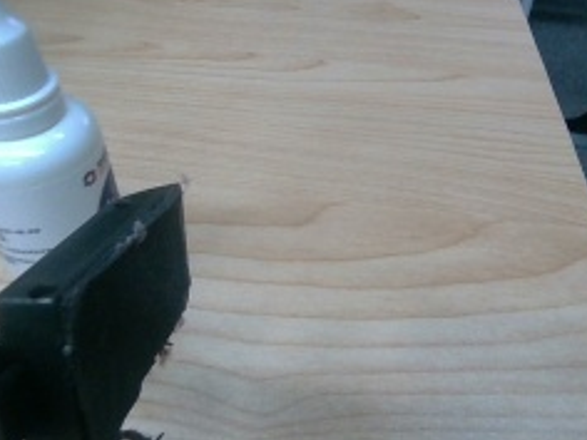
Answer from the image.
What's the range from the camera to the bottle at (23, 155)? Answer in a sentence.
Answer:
The distance from the camera to the bottle at (23, 155) is 11.9 centimetres.
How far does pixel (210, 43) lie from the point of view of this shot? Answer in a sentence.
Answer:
The photo places pixel (210, 43) at a depth of 26.4 centimetres.
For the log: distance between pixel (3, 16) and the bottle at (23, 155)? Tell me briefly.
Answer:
Straight-line distance, pixel (3, 16) to the bottle at (23, 155): 2.8 centimetres.
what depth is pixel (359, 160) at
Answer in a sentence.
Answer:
The scene depth at pixel (359, 160) is 20.0 centimetres.
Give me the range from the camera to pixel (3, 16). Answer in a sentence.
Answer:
Pixel (3, 16) is at a depth of 10.9 centimetres.
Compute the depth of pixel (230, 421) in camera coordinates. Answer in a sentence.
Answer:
The photo places pixel (230, 421) at a depth of 13.0 centimetres.
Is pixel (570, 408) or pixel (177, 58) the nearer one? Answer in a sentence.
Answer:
Pixel (570, 408) and pixel (177, 58) differ in depth, and the closer of them is pixel (570, 408).
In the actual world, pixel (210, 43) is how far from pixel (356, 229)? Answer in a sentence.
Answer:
Pixel (210, 43) and pixel (356, 229) sit about 14.1 centimetres from each other.
